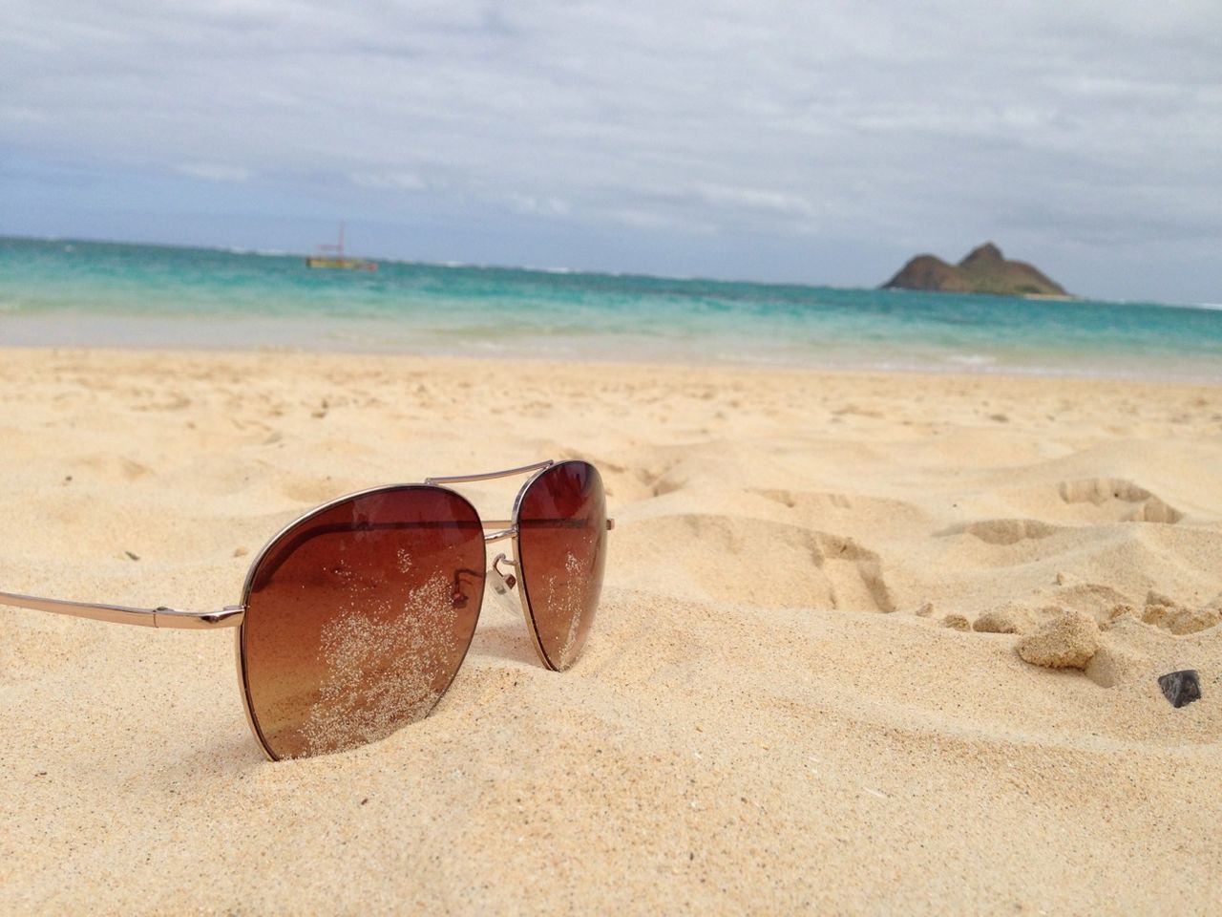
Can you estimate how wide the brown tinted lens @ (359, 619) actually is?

Somewhere near 6.2 centimeters.

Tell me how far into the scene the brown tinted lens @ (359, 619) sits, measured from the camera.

About 24.6 centimeters from the camera.

